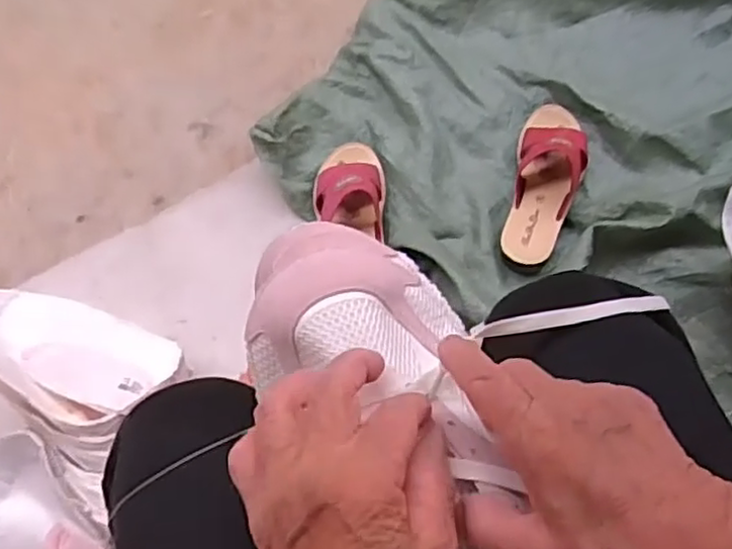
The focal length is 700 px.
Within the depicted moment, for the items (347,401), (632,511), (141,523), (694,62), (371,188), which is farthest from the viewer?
(694,62)

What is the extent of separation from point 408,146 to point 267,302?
0.570 metres

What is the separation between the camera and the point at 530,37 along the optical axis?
0.997 m

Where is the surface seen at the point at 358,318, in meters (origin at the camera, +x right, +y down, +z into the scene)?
(-0.003, 0.022, 0.347)

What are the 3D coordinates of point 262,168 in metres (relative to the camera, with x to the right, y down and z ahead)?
(-0.127, -0.133, 0.909)

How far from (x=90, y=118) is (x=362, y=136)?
362mm

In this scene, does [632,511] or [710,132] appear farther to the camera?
[710,132]

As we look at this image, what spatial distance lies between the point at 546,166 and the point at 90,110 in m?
0.603

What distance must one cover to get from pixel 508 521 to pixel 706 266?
63.6cm

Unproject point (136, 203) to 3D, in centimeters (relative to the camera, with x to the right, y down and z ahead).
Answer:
(-28.5, -8.8, 92.9)

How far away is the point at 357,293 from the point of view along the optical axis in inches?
13.74

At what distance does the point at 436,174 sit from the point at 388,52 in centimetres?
18.3

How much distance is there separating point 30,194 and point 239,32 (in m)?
0.353

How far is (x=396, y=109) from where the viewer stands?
901mm

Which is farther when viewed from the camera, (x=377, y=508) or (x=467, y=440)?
(x=467, y=440)

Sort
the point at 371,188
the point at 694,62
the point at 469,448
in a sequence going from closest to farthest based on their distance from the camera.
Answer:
1. the point at 469,448
2. the point at 371,188
3. the point at 694,62

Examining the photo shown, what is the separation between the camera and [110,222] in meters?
0.925

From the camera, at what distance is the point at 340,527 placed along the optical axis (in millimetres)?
249

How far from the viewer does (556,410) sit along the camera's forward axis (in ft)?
0.875

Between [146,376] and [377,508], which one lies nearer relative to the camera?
[377,508]

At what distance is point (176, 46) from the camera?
3.344 feet

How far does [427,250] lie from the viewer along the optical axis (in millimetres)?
815

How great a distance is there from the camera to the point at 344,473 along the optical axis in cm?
25.3
